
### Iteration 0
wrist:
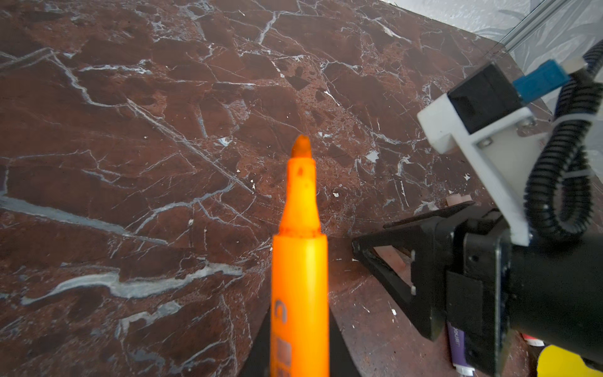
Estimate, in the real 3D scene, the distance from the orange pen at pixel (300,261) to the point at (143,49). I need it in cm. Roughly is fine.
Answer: 28 cm
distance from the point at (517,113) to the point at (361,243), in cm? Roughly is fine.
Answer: 12 cm
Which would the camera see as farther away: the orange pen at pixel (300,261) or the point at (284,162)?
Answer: the point at (284,162)
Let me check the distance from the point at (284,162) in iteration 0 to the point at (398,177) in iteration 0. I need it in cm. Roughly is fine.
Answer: 14 cm

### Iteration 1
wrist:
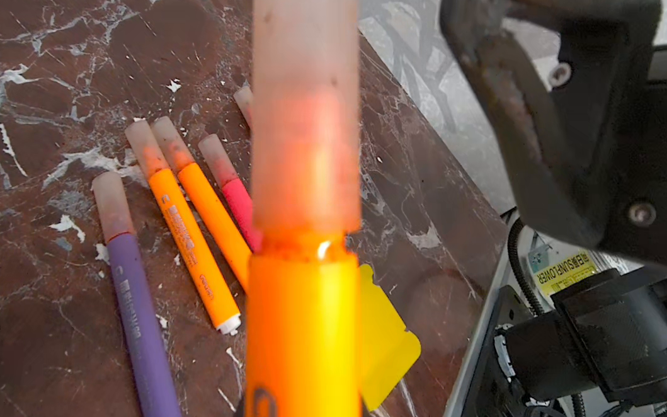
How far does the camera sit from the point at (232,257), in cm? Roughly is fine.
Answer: 27 cm

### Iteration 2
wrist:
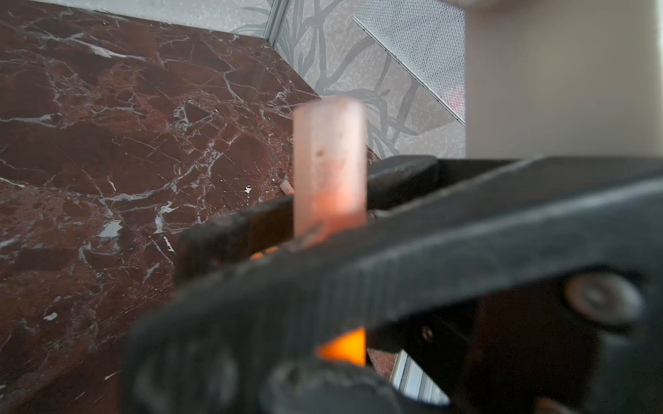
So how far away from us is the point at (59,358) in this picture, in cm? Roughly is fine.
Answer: 17 cm
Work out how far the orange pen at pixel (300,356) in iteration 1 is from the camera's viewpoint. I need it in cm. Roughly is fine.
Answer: 5 cm
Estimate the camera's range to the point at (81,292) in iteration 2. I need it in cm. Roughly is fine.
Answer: 20 cm
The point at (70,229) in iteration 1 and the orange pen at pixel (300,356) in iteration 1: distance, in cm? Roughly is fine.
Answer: 21 cm
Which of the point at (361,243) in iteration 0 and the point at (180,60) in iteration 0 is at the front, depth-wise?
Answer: the point at (361,243) in iteration 0
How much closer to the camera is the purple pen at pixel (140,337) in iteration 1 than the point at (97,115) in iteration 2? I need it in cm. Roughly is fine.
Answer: 9 cm
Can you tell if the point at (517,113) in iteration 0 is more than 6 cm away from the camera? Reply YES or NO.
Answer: YES
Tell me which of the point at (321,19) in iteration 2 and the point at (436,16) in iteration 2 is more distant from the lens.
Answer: the point at (321,19) in iteration 2
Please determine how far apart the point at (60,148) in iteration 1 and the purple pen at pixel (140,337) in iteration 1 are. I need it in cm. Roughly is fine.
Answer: 11 cm
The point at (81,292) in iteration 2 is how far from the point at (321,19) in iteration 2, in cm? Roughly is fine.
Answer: 76 cm
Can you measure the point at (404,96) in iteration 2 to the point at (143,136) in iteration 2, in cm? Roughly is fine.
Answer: 59 cm
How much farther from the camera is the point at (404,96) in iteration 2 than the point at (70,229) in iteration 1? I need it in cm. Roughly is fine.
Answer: 42 cm
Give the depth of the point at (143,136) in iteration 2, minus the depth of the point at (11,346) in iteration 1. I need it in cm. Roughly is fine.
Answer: 13 cm
